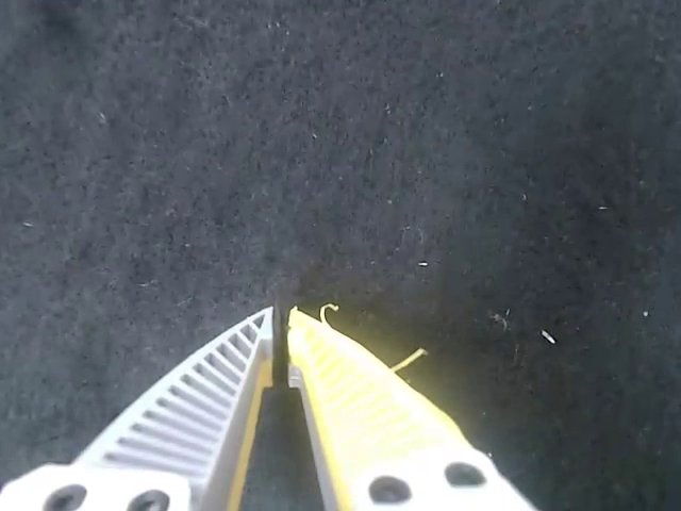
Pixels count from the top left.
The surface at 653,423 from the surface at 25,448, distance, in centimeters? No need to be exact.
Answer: Approximately 17 centimeters
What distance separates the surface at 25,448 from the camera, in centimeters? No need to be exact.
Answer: Approximately 13 centimeters
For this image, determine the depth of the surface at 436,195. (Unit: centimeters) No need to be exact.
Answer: Approximately 13 centimeters
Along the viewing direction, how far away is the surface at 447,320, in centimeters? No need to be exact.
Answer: Approximately 13 centimeters
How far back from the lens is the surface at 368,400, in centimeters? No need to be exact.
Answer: Approximately 9 centimeters
